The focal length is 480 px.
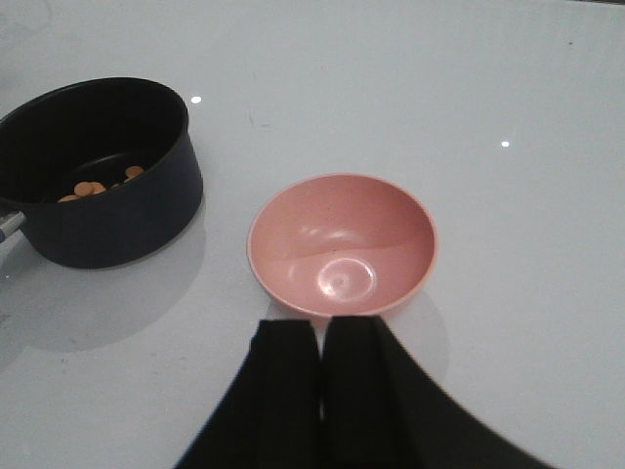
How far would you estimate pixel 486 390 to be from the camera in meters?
0.321

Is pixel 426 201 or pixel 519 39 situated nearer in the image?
pixel 426 201

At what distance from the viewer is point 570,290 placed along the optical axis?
36.9 centimetres

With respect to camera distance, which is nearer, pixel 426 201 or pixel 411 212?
pixel 411 212

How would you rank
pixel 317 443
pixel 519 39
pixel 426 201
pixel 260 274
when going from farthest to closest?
pixel 519 39, pixel 426 201, pixel 260 274, pixel 317 443

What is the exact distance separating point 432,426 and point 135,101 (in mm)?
509

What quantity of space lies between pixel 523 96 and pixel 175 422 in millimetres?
492

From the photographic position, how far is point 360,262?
0.395m

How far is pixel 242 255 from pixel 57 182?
22.1 centimetres

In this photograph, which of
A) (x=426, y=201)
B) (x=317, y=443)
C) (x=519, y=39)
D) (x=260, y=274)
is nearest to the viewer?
(x=317, y=443)

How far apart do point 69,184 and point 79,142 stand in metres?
0.045

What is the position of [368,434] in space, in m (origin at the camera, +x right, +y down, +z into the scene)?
(0.008, 0.033, 0.077)

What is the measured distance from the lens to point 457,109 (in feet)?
1.788

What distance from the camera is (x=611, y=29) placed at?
0.640 metres

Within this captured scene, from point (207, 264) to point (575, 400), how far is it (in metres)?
0.294

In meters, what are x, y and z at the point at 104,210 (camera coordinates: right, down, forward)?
(-0.164, -0.010, 0.372)

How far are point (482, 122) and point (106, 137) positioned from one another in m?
0.409

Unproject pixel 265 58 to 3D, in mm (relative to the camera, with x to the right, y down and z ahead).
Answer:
(-70, -227, 658)

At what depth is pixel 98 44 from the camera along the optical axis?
72.3 cm

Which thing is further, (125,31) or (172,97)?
(125,31)

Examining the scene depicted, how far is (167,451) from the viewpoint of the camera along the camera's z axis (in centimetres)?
31.1

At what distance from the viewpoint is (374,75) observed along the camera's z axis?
60.8 centimetres

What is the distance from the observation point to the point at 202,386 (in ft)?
1.114
